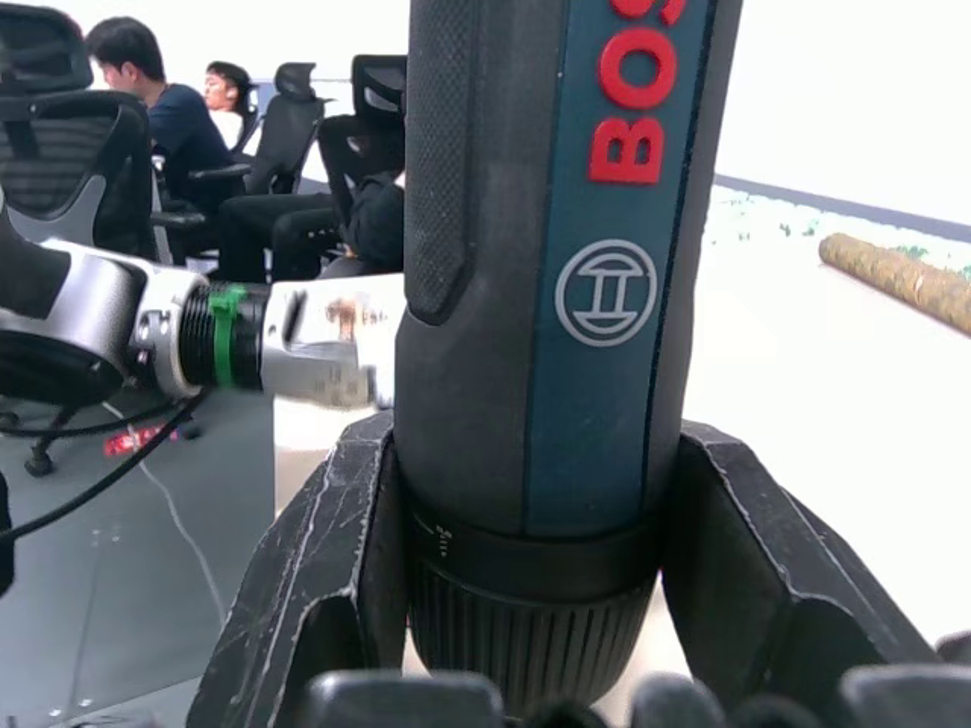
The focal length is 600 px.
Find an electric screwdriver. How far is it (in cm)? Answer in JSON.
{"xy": [565, 120], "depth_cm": 5.7}
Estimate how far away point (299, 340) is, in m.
0.259
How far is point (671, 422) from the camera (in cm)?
7.2
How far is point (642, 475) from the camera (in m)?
0.071
